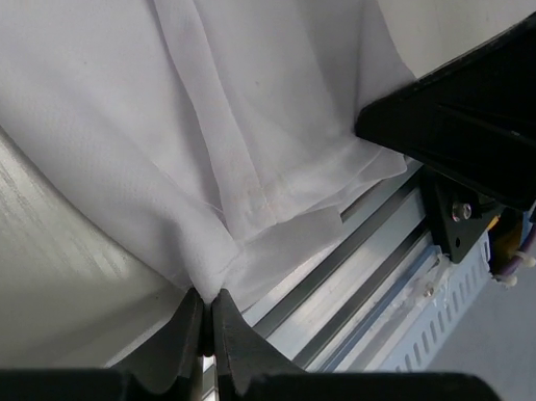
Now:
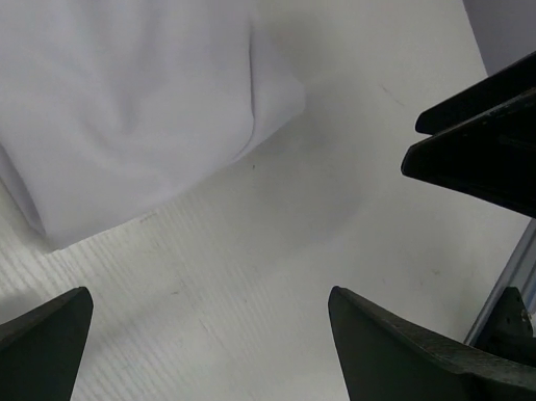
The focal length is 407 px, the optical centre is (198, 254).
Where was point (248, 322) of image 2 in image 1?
out of view
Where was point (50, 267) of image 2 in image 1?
out of view
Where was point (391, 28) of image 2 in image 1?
out of view
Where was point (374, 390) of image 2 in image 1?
on the gripper
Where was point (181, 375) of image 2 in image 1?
out of view
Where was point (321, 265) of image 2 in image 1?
out of view
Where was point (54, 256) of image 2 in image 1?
out of view
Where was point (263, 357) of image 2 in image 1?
out of view
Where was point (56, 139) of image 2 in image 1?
out of view
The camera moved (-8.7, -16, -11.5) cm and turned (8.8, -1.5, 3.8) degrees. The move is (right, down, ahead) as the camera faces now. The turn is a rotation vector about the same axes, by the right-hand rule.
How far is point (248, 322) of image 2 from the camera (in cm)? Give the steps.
In image 1: out of view, so can't triangulate
Depth by eye ≈ 23.9 cm
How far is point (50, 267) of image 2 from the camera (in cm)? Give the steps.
In image 1: out of view, so can't triangulate
Depth by eye ≈ 18.5 cm
